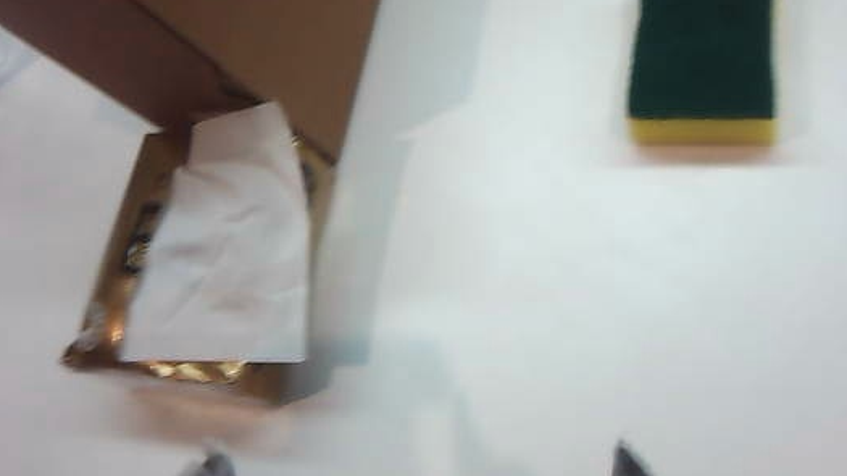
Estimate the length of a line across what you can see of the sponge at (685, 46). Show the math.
Physical span ≈ 6.6 cm
Endpoints: (633, 46), (771, 46)
Apparent span = 771 − 633 = 138 px
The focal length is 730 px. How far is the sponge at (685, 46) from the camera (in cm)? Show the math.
Distance from the camera = focal length × physical span ÷ apparent span = 730 × 6.6 ÷ 138 = 34.9 cm
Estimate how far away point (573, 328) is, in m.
0.35
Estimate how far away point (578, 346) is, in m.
0.35
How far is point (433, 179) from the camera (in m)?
0.41
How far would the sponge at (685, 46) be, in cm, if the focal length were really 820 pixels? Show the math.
Distance from the camera = focal length × physical span ÷ apparent span = 820 × 6.6 ÷ 138 = 39.2 cm
